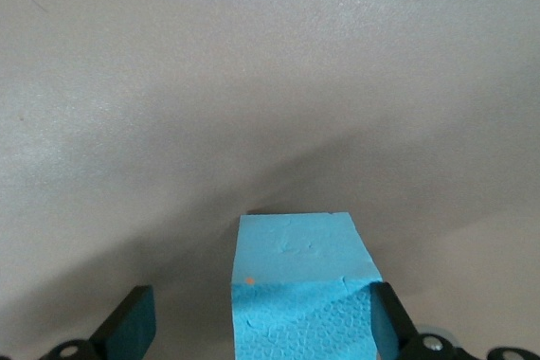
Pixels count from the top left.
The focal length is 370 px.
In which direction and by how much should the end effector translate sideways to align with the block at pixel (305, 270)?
right by 1.8 centimeters
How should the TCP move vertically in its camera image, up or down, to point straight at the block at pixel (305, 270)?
up
